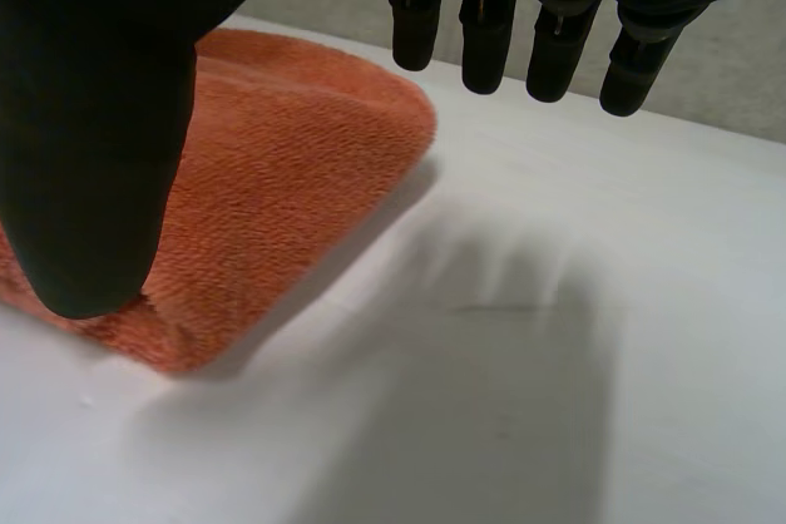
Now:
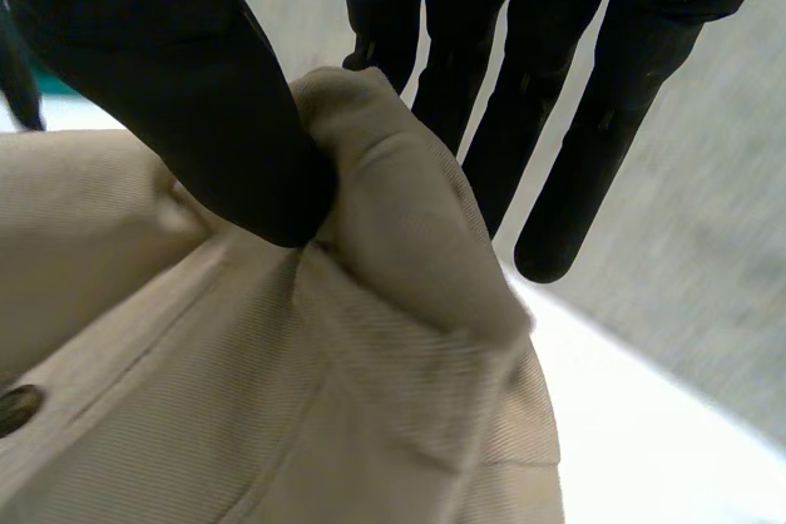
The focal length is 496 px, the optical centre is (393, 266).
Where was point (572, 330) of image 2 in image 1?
[657, 123]
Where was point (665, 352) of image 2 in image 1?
[770, 121]
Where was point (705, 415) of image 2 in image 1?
out of view
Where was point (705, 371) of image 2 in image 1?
out of view
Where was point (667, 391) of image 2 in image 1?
[782, 152]
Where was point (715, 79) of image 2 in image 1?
out of view
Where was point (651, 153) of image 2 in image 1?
out of view
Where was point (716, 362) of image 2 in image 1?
out of view
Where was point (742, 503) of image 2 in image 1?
out of view
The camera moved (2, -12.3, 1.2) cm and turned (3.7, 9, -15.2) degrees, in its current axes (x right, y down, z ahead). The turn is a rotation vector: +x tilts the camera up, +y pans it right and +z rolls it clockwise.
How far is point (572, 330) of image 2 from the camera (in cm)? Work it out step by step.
Match in image 1: (657, 123)
Lens distortion: small
Corrected for the turn = (657, 123) rotated by (-3.7, -9, 15.2) degrees = (584, 223)
Parallax in y = 223 - 330 = -107 px
Pixels from centre = 223 - 266 = -43 px
Depth = (focal length × move down - pixels from centre × move ahead) / parallax = (496 × (-12.3) - (-43) × 1.2) / (-107) = (-6100.8 - (-51.6)) / (-107) = -6049.2 / (-107) = 56.5 cm
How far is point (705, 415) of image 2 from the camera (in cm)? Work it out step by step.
Match in image 1: out of view, so can't triangulate
Estimated depth ≈ 53.3 cm
